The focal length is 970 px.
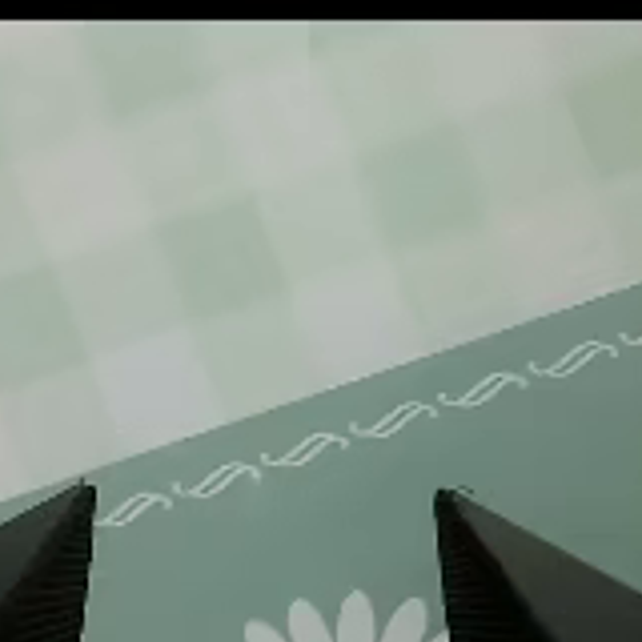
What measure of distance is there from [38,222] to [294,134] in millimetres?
99

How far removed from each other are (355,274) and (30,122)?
0.428 ft

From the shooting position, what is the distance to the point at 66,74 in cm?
35.1

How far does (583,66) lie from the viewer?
14.11 inches

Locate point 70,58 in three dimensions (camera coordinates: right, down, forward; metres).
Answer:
(-0.091, -0.095, 0.351)

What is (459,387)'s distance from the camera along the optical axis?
357 mm

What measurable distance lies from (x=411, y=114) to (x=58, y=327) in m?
0.151

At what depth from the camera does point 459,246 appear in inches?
14.05

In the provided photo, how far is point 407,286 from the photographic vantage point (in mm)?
356

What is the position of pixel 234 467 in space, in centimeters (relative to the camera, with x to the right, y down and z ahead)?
(-3.2, 5.4, 35.4)

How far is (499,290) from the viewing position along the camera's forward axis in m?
0.357

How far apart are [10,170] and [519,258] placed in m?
0.189

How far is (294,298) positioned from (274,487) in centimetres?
7.0

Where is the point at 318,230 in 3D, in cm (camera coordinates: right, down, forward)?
(-0.1, -3.3, 35.5)

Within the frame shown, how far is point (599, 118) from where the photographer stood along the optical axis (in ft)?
1.176

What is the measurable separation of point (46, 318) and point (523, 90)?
0.193m

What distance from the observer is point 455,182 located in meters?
0.357

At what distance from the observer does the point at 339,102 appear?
0.355m
